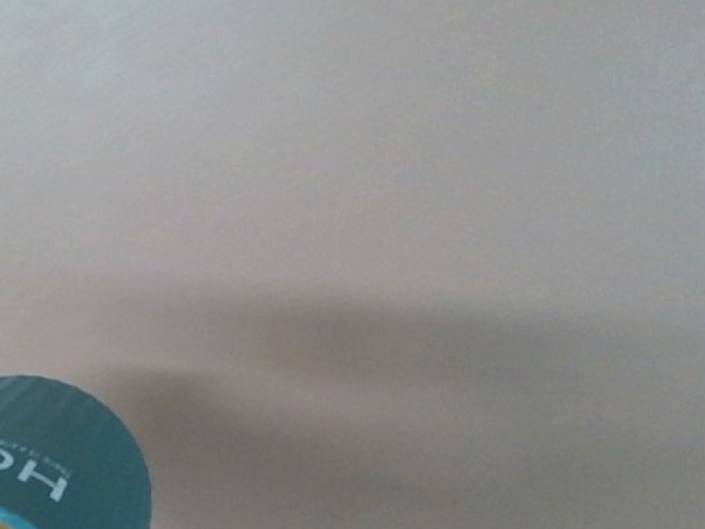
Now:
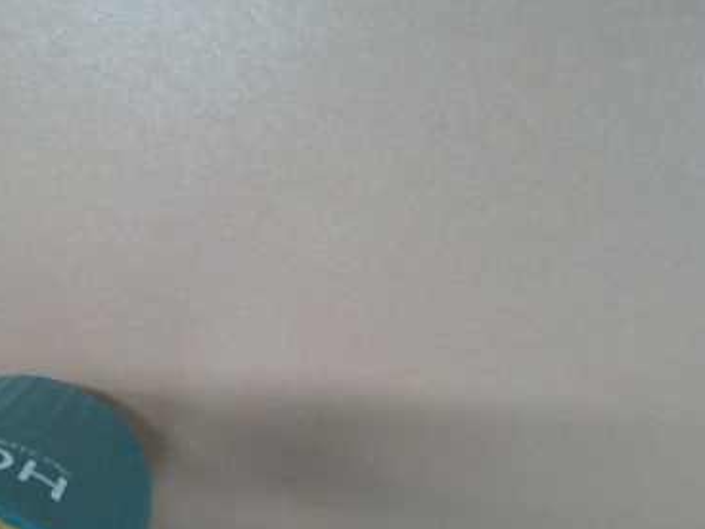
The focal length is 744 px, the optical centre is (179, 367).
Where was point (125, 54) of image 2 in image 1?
out of view
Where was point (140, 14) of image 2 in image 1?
out of view
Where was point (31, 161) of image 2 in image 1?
out of view
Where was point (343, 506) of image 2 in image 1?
out of view
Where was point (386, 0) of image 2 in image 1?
out of view
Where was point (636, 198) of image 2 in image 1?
hidden
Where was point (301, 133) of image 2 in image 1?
out of view
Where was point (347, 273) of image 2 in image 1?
out of view
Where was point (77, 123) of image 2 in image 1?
out of view
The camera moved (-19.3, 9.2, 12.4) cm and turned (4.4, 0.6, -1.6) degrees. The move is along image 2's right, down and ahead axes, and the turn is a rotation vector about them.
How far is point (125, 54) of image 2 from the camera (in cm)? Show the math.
In image 1: out of view, so can't triangulate
Depth by eye ≈ 22.0 cm
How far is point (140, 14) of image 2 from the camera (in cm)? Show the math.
In image 1: out of view, so can't triangulate
Depth by eye ≈ 21.7 cm
